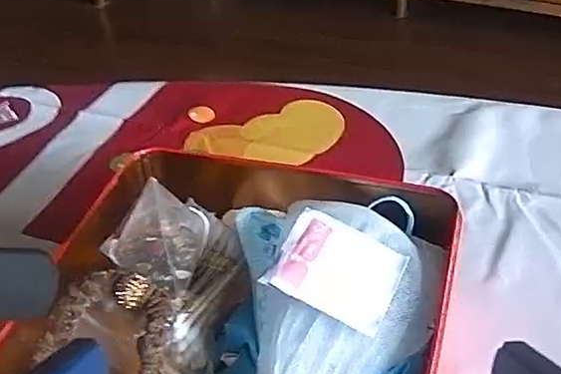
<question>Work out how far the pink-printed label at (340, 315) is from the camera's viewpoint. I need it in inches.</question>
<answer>11.0</answer>
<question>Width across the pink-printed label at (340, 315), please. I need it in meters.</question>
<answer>0.048</answer>
